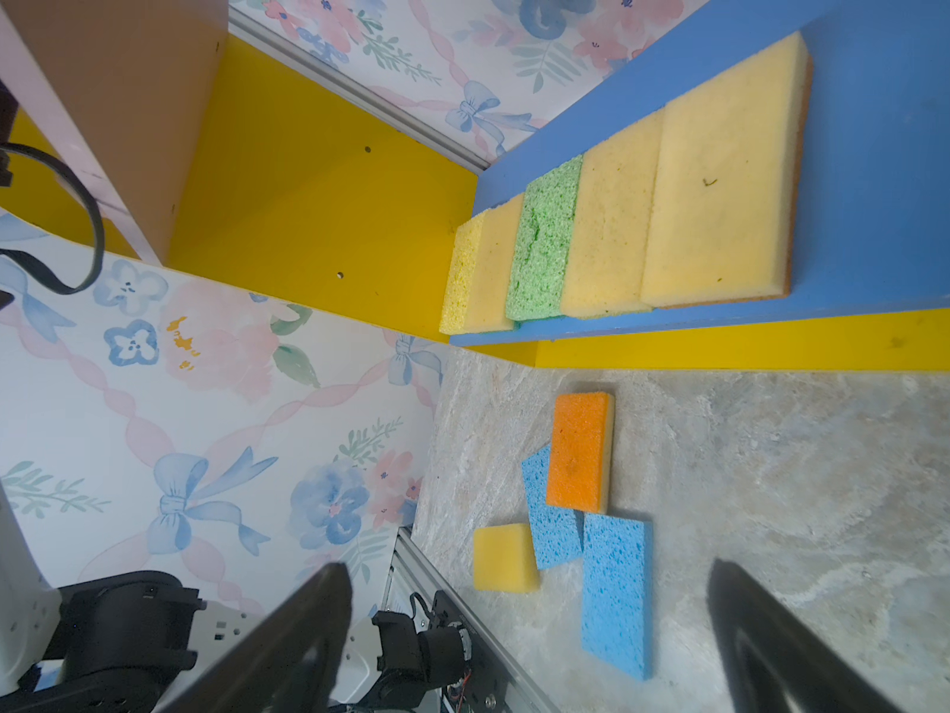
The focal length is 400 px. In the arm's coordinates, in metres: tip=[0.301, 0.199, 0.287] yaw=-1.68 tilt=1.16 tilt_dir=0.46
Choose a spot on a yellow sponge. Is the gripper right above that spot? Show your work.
Yellow sponge: at (506, 570)
Going straight down, the gripper lands at: (860, 556)
Gap right in the image ≈ -0.356 m
Gap up in the image ≈ -0.017 m
Image right, in the arm's axes = (cos(yaw), sin(yaw)) = (cos(-1.68), sin(-1.68)) = (-0.109, -0.994)
Image up, in the arm's axes = (-sin(yaw), cos(yaw)) = (0.994, -0.109)
Move = gap right × image right + gap up × image up = -0.356 × (-0.109, -0.994) + (-0.017) × (0.994, -0.109) = (0.022, 0.356) m
New position = tip + move = (0.301, 0.199) + (0.022, 0.356) = (0.323, 0.555) m
Length of the move = √(0.022² + 0.356²) = 0.357 m
Lined up (within 0.02 m)? 0.357 ≥ 0.02, so no
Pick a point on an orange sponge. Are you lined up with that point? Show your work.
Orange sponge: at (585, 412)
Going straight down, the gripper lands at: (860, 556)
Gap right in the image ≈ -0.207 m
Gap up in the image ≈ 0.133 m
Image right, in the arm's axes = (cos(yaw), sin(yaw)) = (cos(-1.68), sin(-1.68)) = (-0.109, -0.994)
Image up, in the arm's axes = (-sin(yaw), cos(yaw)) = (0.994, -0.109)
Move = gap right × image right + gap up × image up = -0.207 × (-0.109, -0.994) + 0.133 × (0.994, -0.109) = (0.155, 0.191) m
New position = tip + move = (0.301, 0.199) + (0.155, 0.191) = (0.456, 0.390) m
Length of the move = √(0.155² + 0.191²) = 0.246 m
Lined up (within 0.02 m)? 0.246 ≥ 0.02, so no
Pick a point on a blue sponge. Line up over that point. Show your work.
Blue sponge: at (620, 540)
Going straight down, the gripper lands at: (860, 556)
Gap right in the image ≈ -0.185 m
Gap up in the image ≈ 0.011 m
Image right, in the arm's axes = (cos(yaw), sin(yaw)) = (cos(-1.68), sin(-1.68)) = (-0.109, -0.994)
Image up, in the arm's axes = (-sin(yaw), cos(yaw)) = (0.994, -0.109)
Move = gap right × image right + gap up × image up = -0.185 × (-0.109, -0.994) + 0.011 × (0.994, -0.109) = (0.031, 0.183) m
New position = tip + move = (0.301, 0.199) + (0.031, 0.183) = (0.332, 0.382) m
Length of the move = √(0.031² + 0.183²) = 0.186 m
Lined up already (within 0.02 m)? 0.186 ≥ 0.02, so no
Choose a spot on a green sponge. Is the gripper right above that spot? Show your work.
Green sponge: at (553, 191)
Going straight down, the gripper lands at: (860, 556)
Gap right in the image ≈ -0.090 m
Gap up in the image ≈ 0.250 m
Image right, in the arm's axes = (cos(yaw), sin(yaw)) = (cos(-1.68), sin(-1.68)) = (-0.109, -0.994)
Image up, in the arm's axes = (-sin(yaw), cos(yaw)) = (0.994, -0.109)
Move = gap right × image right + gap up × image up = -0.090 × (-0.109, -0.994) + 0.250 × (0.994, -0.109) = (0.258, 0.062) m
New position = tip + move = (0.301, 0.199) + (0.258, 0.062) = (0.559, 0.261) m
Length of the move = √(0.258² + 0.062²) = 0.265 m
Lined up (within 0.02 m)? 0.265 ≥ 0.02, so no
